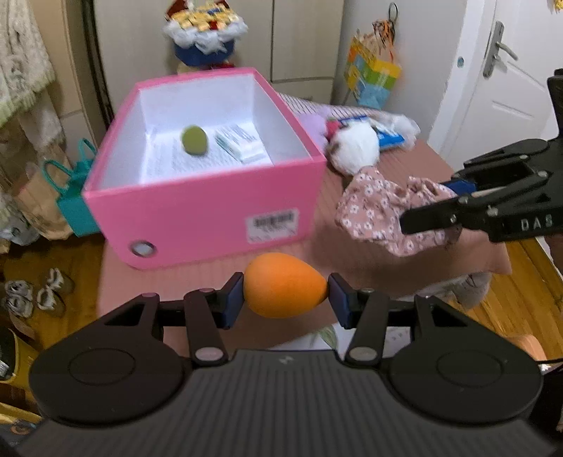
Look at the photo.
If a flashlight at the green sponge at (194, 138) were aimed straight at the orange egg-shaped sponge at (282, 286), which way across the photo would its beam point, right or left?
Right.
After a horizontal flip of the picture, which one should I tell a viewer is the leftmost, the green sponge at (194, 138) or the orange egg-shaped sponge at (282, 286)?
The orange egg-shaped sponge.
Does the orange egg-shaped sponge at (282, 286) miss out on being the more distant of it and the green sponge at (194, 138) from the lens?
Yes.
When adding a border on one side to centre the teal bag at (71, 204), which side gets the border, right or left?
Left.
